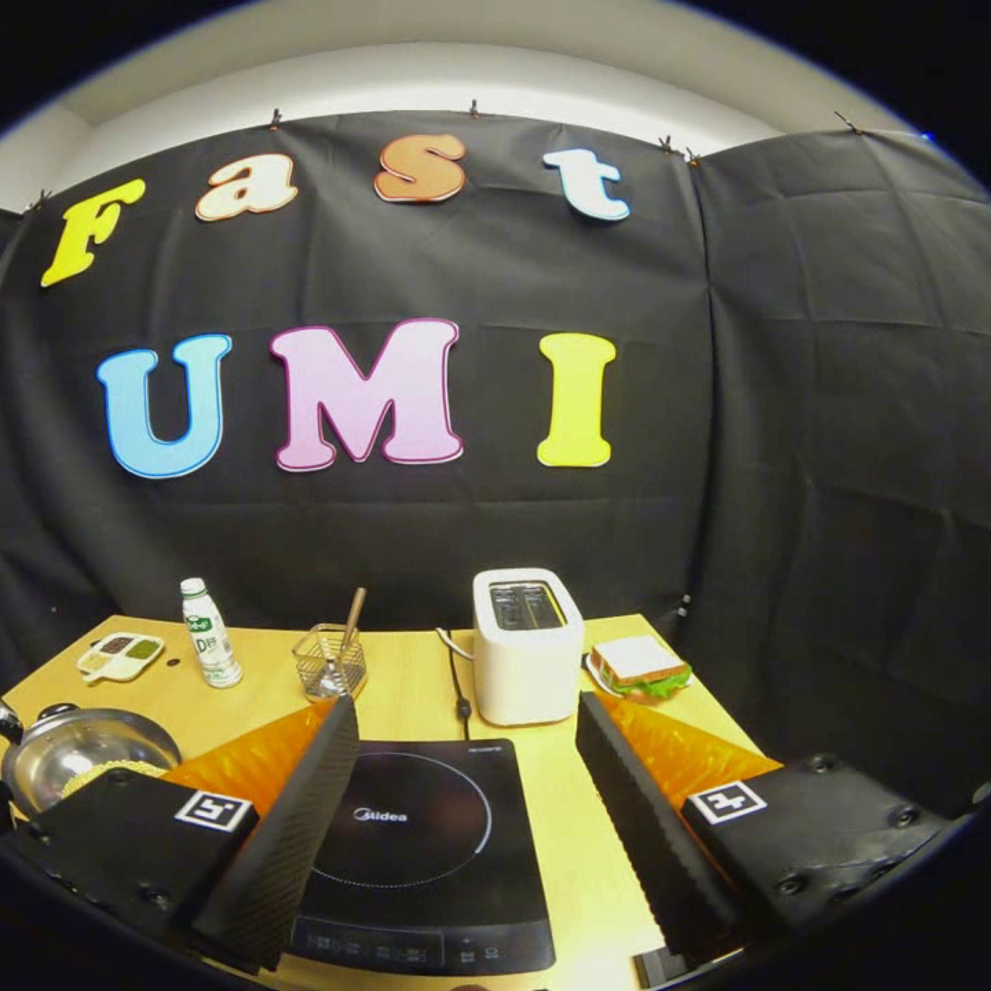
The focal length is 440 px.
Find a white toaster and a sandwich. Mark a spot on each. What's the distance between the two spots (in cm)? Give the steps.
White toaster: at (523, 607), depth: about 57.0 cm
Sandwich: at (640, 669), depth: about 53.6 cm
Difference in the image plane: about 19.4 cm
Depth difference = 57.0 - 53.6 = 3.4 cm
Distance = sqrt(difference in the image plane^2 + depth difference^2) = sqrt(19.4^2 + 3.4^2) = 19.7 cm
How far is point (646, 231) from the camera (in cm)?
80.5
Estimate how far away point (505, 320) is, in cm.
81.5
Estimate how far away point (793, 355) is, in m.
0.698
